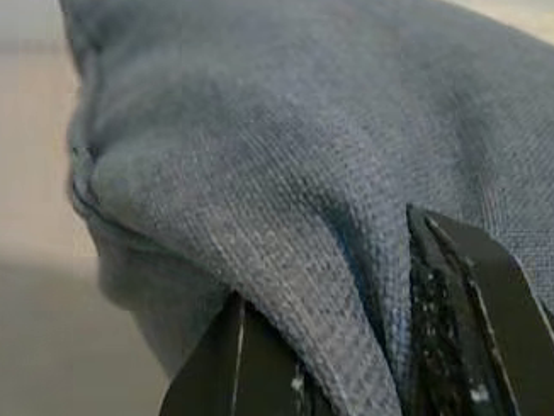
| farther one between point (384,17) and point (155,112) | Point (384,17) |
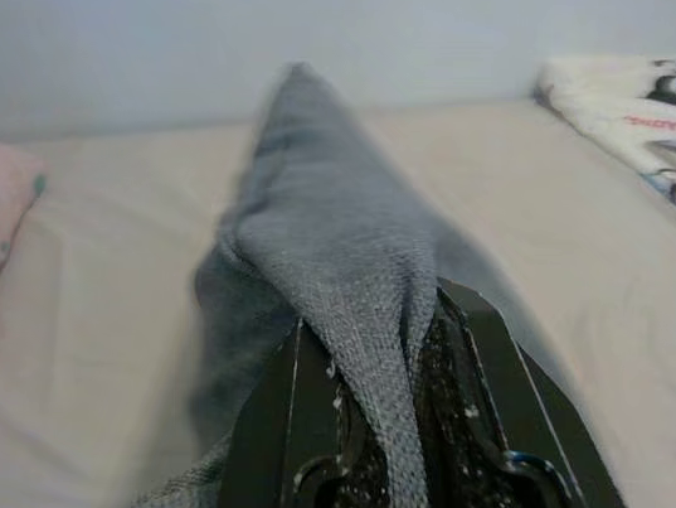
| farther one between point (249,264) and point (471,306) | Point (249,264) |
